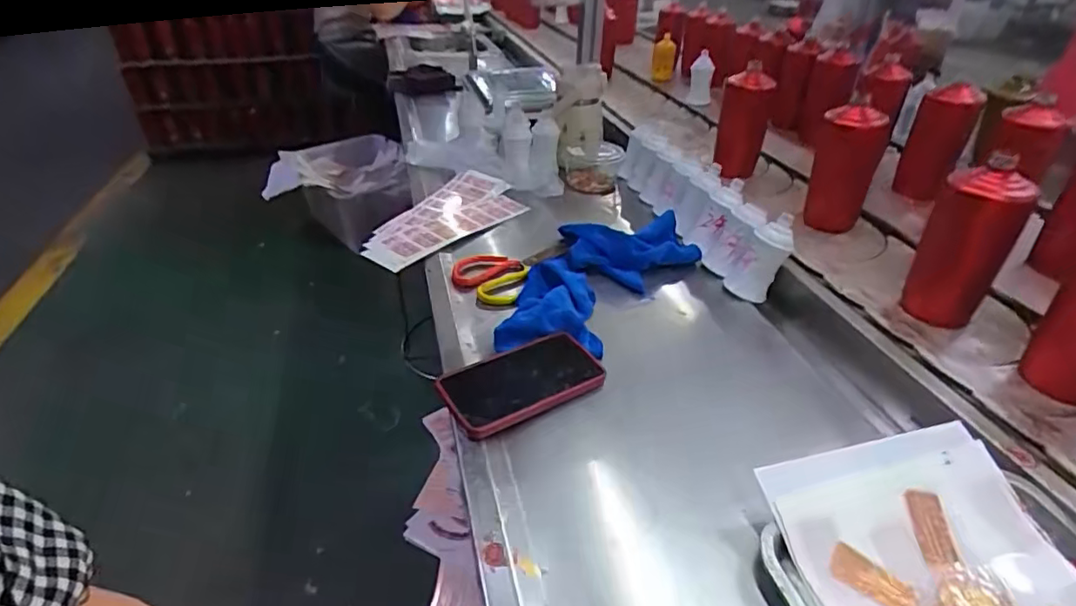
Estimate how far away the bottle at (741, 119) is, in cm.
107.0
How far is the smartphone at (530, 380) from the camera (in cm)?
57.8
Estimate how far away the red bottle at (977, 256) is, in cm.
66.3
